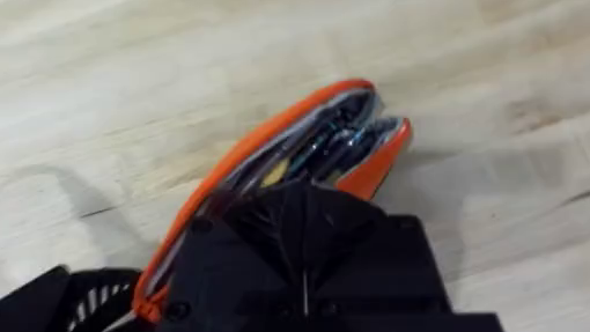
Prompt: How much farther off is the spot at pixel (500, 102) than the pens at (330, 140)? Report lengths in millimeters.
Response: Close to 44 mm.

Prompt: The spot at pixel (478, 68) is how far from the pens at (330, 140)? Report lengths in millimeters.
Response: Around 149 mm.

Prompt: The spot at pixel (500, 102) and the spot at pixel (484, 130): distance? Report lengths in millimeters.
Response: Somewhere around 26 mm.

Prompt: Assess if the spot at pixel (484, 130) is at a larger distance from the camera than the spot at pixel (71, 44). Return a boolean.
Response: False

